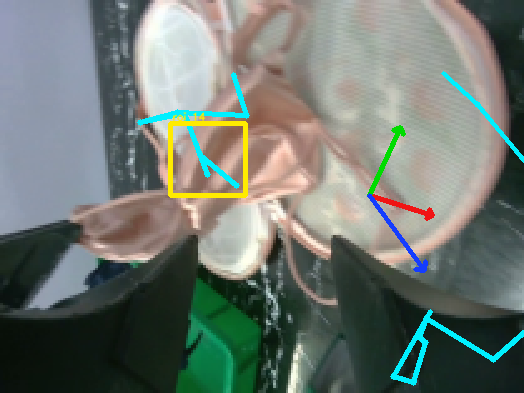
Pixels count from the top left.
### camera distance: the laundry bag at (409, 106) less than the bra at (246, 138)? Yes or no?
Yes

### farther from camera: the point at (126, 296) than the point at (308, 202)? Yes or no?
No

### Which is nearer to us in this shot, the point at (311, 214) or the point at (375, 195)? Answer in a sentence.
In the depth comparison of the point at (311, 214) and the point at (375, 195), the closer one is the point at (375, 195).

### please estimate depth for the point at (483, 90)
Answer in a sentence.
The point at (483, 90) appears at a camera distance of 18.4 cm.

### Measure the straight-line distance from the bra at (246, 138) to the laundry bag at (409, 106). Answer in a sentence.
Going straight from the bra at (246, 138) to the laundry bag at (409, 106) covers 12.7 cm.

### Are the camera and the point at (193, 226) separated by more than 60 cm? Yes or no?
No

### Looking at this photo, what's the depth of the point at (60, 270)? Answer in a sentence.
The camera sees the point at (60, 270) at a depth of 64.3 cm.

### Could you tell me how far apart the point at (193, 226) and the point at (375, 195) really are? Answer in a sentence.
Taking depth into account, the point at (193, 226) and the point at (375, 195) are 15.6 cm apart.

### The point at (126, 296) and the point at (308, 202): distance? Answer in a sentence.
The direct distance between the point at (126, 296) and the point at (308, 202) works out to 23.0 cm.

